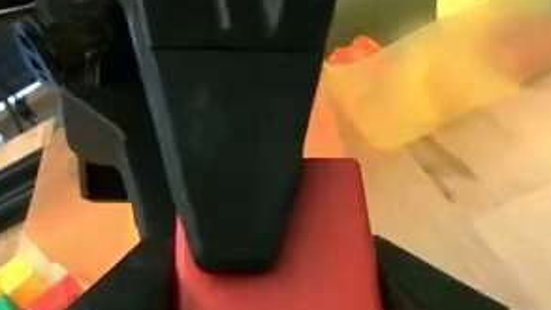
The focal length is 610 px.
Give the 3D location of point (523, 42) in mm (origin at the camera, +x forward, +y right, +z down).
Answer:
(345, 131, -60)

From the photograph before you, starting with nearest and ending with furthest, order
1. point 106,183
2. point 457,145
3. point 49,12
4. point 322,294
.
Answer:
1. point 322,294
2. point 49,12
3. point 106,183
4. point 457,145

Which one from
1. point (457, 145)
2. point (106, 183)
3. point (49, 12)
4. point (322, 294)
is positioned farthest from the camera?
point (457, 145)

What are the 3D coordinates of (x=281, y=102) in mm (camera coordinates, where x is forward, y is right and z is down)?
(97, 1, -8)

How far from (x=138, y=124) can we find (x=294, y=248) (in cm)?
6.7

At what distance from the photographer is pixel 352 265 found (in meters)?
0.09

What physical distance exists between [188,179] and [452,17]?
26.5cm

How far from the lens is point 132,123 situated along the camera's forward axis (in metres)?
0.14

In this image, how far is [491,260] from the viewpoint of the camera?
280 mm

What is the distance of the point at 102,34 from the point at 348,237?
0.09 m

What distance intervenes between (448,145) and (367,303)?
275mm

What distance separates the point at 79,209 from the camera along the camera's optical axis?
32.1 centimetres

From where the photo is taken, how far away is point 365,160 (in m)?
0.37

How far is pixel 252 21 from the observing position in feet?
0.33

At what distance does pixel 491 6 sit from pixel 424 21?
134 mm

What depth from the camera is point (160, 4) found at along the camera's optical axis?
0.317 feet

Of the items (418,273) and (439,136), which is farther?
(439,136)

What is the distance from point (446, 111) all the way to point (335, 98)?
65 mm

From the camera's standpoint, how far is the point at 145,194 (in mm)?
131

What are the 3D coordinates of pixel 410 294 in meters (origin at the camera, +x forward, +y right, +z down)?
(0.082, 0.017, 0.018)

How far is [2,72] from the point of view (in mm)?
2568

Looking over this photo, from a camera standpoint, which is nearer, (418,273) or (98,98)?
(418,273)

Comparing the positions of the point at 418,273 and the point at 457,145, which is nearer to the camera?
the point at 418,273
